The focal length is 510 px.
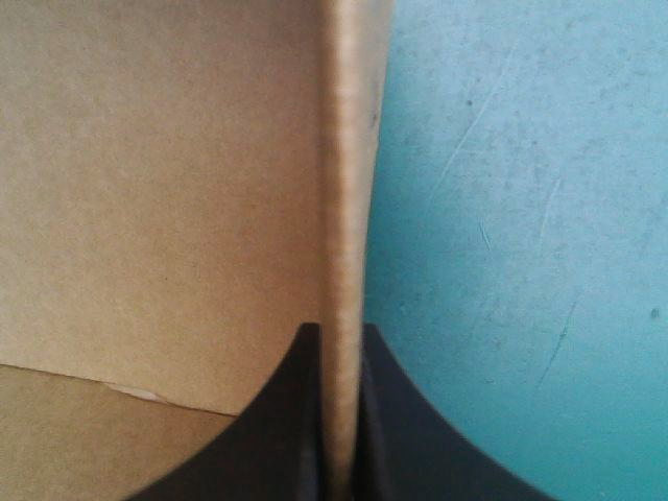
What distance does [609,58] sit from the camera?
207mm

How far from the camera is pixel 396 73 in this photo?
0.219 metres

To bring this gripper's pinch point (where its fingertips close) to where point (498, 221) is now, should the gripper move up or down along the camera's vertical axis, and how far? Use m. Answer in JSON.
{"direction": "up", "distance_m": 0.034}

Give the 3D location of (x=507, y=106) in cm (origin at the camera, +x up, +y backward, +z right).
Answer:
(4.9, -21.4, 7.2)

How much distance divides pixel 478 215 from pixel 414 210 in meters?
0.027

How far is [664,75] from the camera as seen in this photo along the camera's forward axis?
0.205 m

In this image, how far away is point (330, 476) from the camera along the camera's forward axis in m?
0.094

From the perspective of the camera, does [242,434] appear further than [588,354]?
No

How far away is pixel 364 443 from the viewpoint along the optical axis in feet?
0.272

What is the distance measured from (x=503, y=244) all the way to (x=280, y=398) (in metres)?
0.159

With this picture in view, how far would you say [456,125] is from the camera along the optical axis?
218 mm

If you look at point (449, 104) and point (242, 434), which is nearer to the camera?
point (242, 434)

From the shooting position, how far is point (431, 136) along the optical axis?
8.65 inches

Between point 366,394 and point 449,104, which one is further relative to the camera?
point 449,104

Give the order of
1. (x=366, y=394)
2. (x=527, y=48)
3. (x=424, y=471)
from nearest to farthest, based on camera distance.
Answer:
(x=424, y=471) < (x=366, y=394) < (x=527, y=48)

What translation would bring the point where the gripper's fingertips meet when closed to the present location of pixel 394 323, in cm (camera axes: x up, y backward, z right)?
(-1.1, -10.9, 2.6)

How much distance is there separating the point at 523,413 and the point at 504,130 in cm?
12.3

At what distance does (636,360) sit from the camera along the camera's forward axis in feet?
0.718

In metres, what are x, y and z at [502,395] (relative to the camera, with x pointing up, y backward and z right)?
(-0.074, -0.228, 0.075)

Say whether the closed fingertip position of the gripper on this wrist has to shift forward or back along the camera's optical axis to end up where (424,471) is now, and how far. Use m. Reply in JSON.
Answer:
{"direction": "back", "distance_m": 0.056}

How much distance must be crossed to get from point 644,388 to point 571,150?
4.15 inches

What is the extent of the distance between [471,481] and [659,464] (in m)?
0.214

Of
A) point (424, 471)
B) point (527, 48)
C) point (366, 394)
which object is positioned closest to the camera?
point (424, 471)

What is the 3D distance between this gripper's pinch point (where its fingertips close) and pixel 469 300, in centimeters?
11.8

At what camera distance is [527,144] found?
0.706ft

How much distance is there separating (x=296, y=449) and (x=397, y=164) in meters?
0.165

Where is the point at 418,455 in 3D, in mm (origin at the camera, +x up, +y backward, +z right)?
(-31, -70, 11)
